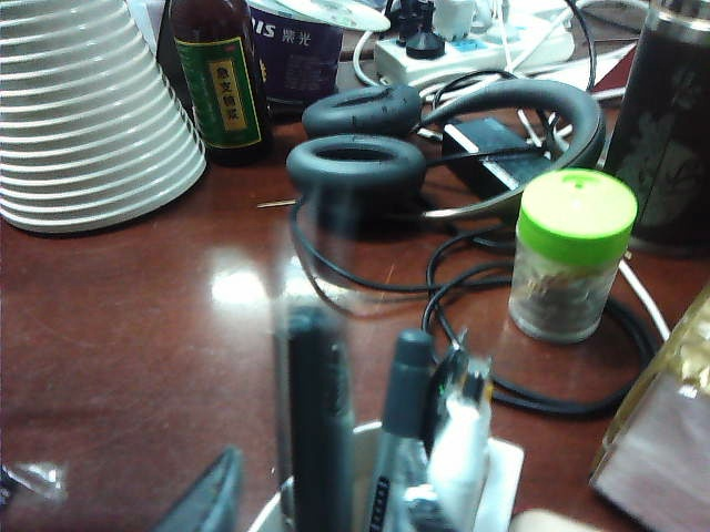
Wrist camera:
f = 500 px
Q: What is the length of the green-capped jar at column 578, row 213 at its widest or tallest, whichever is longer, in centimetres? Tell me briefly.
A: That's around 9.0 cm.
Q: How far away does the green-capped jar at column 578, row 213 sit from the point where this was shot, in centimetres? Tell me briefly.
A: I'd estimate 23.0 cm.
